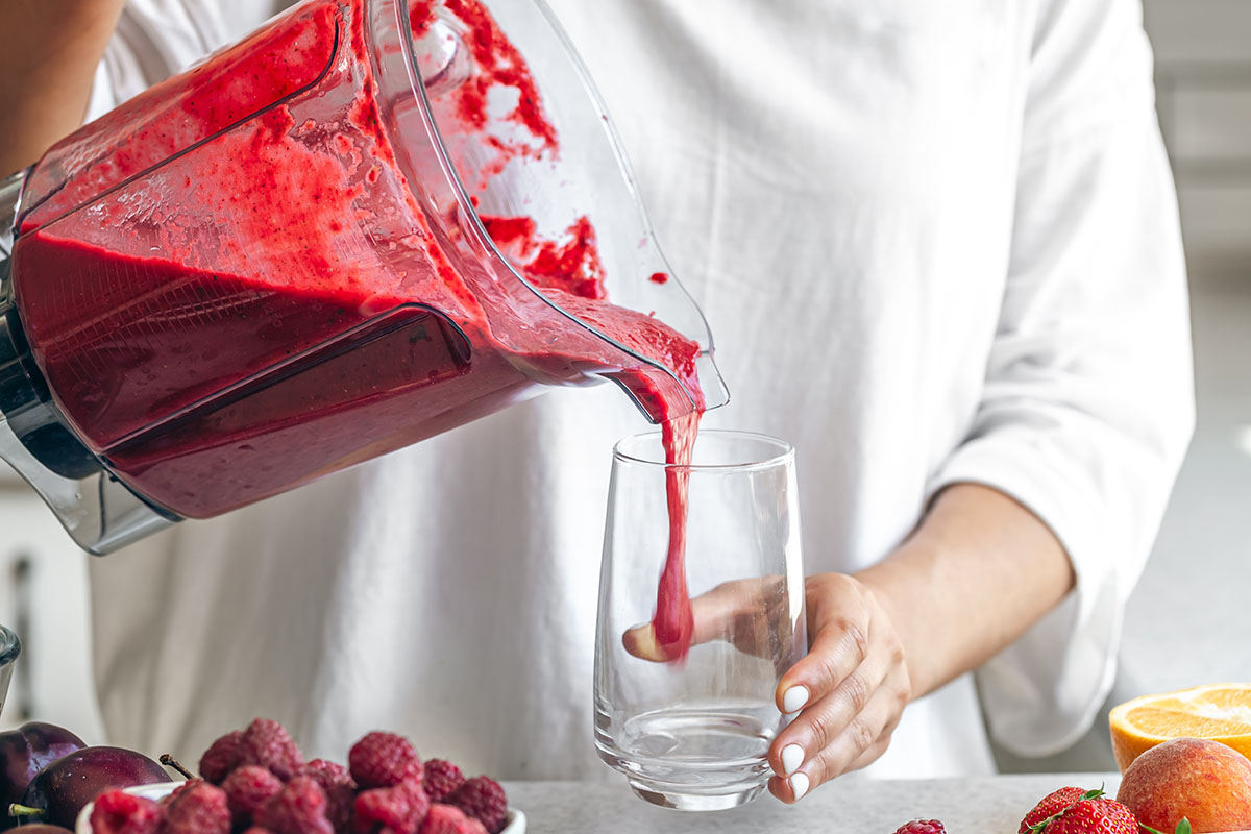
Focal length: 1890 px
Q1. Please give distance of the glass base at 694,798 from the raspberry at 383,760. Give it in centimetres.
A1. 13.1

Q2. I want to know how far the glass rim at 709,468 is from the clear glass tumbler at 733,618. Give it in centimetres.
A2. 5.3

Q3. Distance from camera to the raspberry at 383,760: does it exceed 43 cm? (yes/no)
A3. yes

